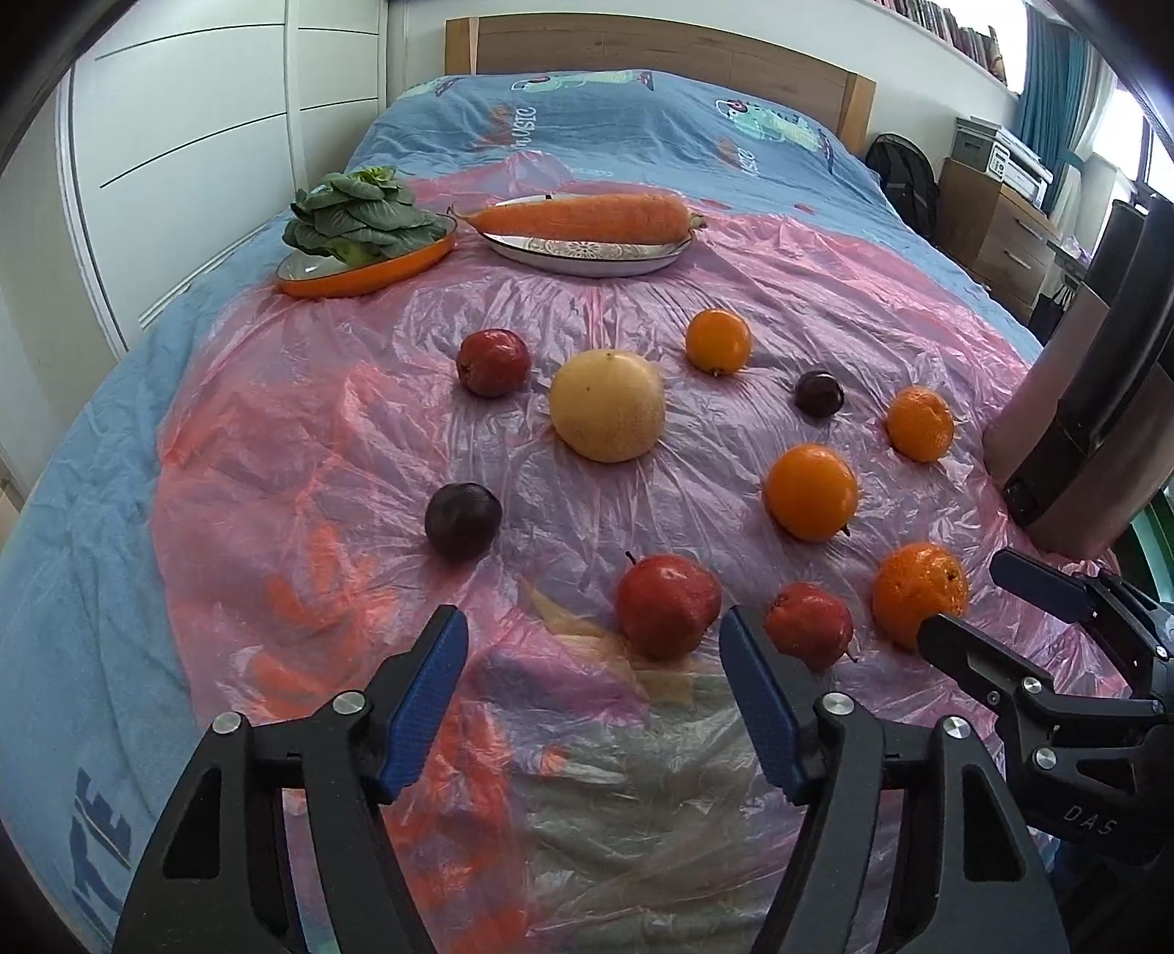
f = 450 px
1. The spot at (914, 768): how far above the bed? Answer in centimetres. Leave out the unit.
7.1
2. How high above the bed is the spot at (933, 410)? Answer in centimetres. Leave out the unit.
3.6
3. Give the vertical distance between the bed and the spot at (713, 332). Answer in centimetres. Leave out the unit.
2.1
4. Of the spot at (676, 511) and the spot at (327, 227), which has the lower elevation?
spot at (676, 511)
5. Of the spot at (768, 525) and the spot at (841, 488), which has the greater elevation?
spot at (841, 488)
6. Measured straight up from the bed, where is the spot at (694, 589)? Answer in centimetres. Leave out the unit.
1.8
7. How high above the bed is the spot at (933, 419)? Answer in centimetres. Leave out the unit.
3.3
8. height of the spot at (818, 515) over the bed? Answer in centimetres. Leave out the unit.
1.5
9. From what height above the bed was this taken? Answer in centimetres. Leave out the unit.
13.7
